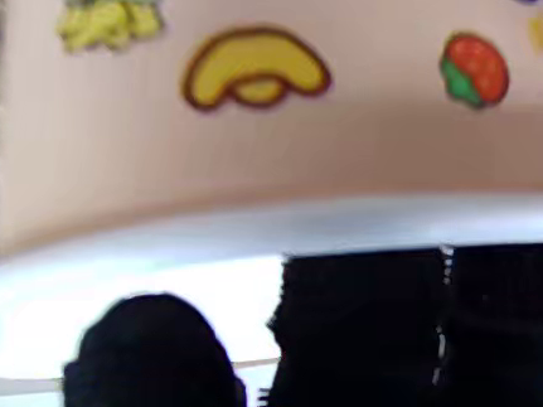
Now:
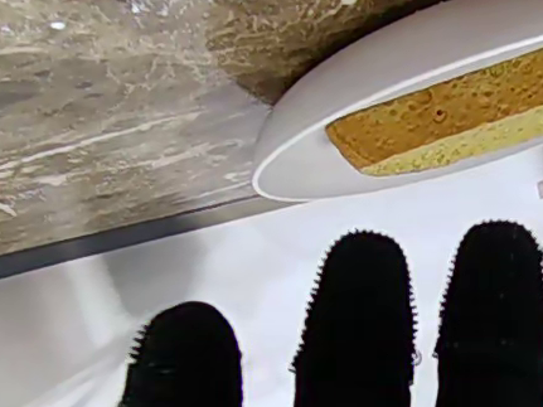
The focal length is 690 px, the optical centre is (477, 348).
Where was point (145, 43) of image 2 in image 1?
out of view
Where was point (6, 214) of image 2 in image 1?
out of view
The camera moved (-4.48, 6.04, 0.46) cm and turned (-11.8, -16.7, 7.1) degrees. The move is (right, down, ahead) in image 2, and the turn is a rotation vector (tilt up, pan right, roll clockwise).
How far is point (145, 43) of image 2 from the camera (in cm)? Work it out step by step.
In image 1: out of view, so can't triangulate
Depth by eye ≈ 23.7 cm
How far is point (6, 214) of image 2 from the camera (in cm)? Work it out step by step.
In image 1: out of view, so can't triangulate
Depth by eye ≈ 39.5 cm
